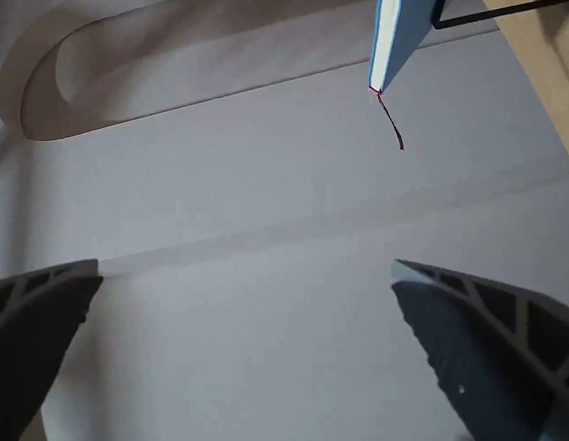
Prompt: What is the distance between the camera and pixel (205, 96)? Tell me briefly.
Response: The estimated depth of pixel (205, 96) from the camera is 170.5 centimetres.

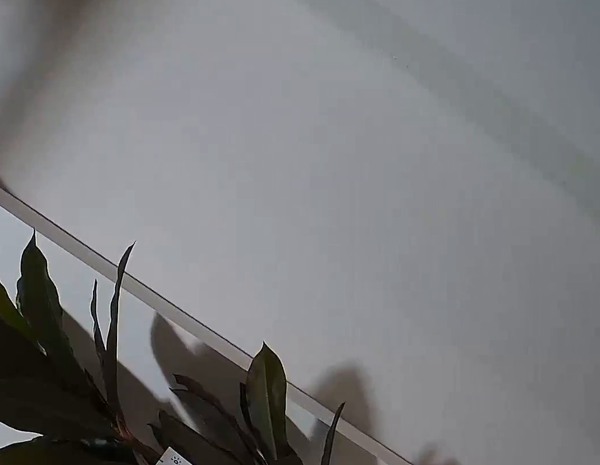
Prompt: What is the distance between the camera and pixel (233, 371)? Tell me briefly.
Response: The estimated depth of pixel (233, 371) from the camera is 116.2 centimetres.

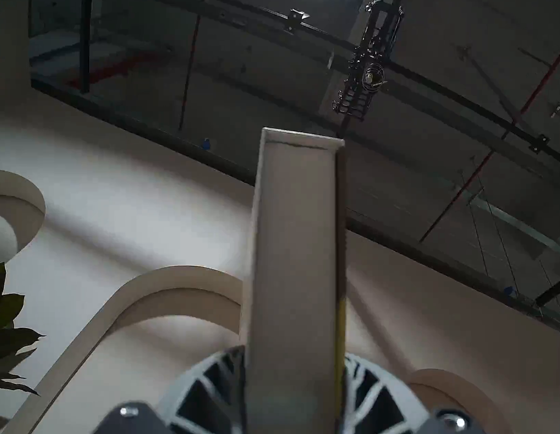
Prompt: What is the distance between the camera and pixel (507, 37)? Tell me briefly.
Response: The estimated depth of pixel (507, 37) from the camera is 291.3 centimetres.

